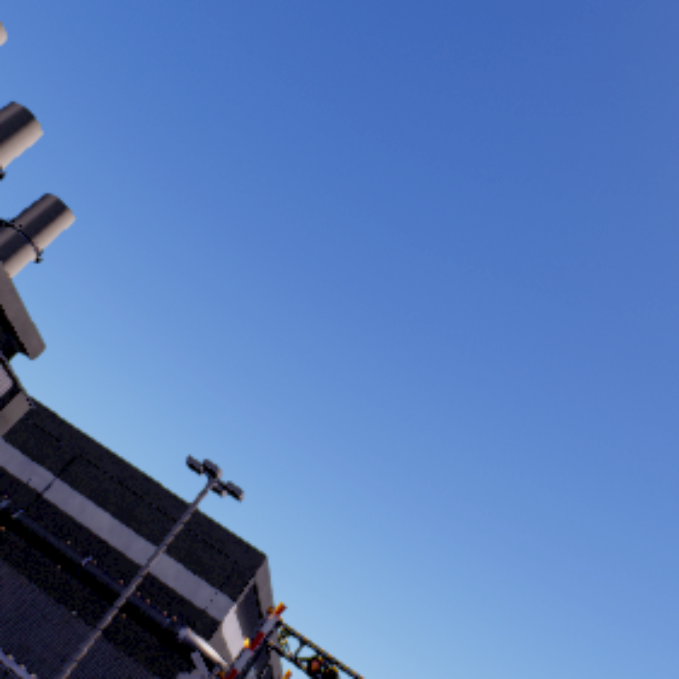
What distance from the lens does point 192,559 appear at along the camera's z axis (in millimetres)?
38707

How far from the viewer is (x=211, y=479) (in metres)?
28.6

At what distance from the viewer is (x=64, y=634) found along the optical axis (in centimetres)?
3244

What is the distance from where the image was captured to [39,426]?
136 ft

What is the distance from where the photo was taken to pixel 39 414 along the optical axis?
1651 inches

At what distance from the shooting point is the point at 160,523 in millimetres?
39517

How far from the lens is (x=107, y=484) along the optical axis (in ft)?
133

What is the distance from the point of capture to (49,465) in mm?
40634

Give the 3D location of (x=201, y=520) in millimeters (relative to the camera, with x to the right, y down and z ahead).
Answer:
(-6556, 8459, 39350)

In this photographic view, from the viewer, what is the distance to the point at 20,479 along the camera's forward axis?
40442 millimetres
